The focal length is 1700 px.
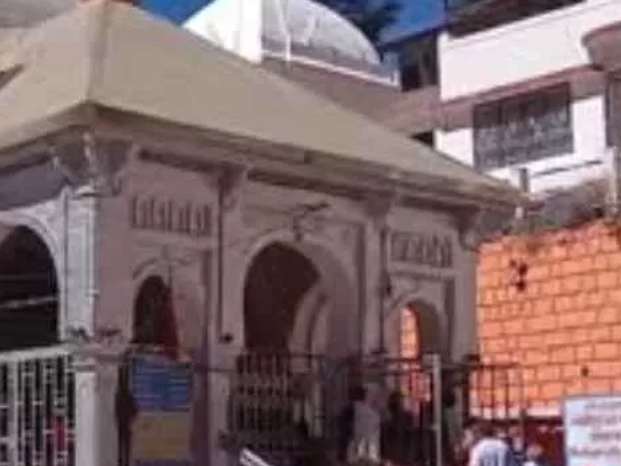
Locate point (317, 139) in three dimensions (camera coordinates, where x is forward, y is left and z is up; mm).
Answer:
(20314, -82, 1105)

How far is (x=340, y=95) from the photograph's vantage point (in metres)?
27.7

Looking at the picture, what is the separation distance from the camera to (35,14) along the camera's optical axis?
25741 mm

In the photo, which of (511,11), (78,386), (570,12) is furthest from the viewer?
(511,11)

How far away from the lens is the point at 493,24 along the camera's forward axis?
3808 centimetres

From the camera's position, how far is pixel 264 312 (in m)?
23.3

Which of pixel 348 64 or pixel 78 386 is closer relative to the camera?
pixel 78 386

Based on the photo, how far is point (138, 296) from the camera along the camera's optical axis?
18875mm

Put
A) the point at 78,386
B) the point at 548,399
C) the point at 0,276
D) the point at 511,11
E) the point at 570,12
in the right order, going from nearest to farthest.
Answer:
1. the point at 78,386
2. the point at 0,276
3. the point at 548,399
4. the point at 570,12
5. the point at 511,11

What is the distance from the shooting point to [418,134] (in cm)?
3518

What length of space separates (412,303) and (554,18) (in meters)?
10.9

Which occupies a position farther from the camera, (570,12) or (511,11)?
(511,11)

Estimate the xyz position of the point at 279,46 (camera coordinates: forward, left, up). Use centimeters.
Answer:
(2719, 51, 297)

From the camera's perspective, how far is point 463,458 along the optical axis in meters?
20.5

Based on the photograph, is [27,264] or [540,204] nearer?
[27,264]

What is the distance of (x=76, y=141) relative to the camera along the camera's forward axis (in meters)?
17.6

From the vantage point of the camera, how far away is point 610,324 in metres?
24.7

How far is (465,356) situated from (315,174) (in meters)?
3.85

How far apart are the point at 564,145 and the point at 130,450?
1536 centimetres

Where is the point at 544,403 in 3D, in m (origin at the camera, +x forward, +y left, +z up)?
(25.44, -3.42, -2.52)

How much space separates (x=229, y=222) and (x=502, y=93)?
13.6 m

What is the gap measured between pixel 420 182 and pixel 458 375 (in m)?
2.66

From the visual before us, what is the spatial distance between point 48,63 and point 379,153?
424cm
